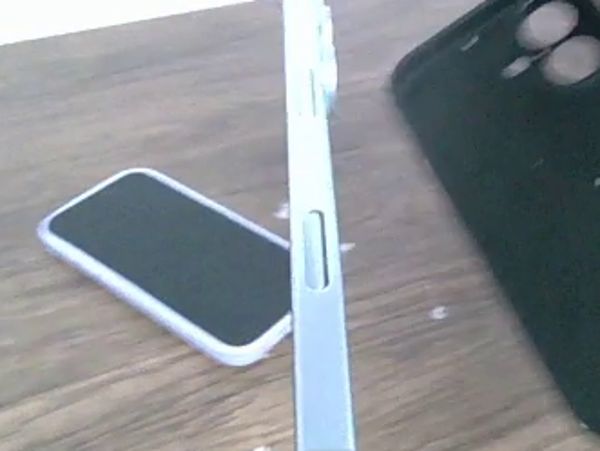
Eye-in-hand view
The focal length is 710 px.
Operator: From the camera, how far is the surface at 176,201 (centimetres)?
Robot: approximately 39.9 centimeters
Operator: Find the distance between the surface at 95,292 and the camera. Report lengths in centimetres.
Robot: approximately 36.2 centimeters
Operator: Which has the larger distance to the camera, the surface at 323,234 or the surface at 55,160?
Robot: the surface at 55,160
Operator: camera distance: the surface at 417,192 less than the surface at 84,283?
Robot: no
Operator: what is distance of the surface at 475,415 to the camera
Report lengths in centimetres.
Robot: approximately 30.1 centimeters
